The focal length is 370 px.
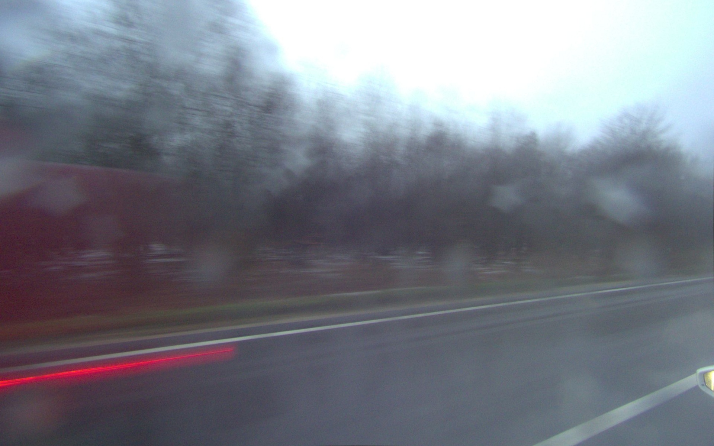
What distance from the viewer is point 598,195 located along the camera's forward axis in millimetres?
26737

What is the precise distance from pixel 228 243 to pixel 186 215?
0.27m

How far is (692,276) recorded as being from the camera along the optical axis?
11771 millimetres

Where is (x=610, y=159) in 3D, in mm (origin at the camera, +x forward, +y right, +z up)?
(27210, 18592, 4743)

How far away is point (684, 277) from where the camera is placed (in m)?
11.9

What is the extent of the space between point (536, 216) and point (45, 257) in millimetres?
19185

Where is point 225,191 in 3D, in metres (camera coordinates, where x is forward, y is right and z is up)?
(2.17, -0.80, 0.20)

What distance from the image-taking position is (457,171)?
62.5 feet

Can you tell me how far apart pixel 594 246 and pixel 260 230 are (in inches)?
1314

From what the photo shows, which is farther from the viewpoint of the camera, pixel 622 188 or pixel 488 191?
pixel 622 188

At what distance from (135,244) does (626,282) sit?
11.7m

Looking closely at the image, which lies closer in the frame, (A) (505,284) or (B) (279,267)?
(B) (279,267)

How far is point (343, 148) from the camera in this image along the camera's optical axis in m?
15.2

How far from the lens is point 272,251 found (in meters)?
2.25

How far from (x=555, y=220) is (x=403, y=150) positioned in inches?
340

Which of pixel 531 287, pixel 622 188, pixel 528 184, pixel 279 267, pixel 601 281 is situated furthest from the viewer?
pixel 622 188

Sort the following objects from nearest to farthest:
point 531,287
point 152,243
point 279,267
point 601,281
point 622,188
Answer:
point 152,243
point 279,267
point 531,287
point 601,281
point 622,188

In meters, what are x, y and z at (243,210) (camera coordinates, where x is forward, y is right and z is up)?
(2.22, -0.71, 0.09)

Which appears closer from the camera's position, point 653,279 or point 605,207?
point 653,279

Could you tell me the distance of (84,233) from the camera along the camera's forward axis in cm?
178

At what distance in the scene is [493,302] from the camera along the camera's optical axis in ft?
24.0

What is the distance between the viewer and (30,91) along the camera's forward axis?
55.9 inches

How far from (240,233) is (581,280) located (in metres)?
11.7
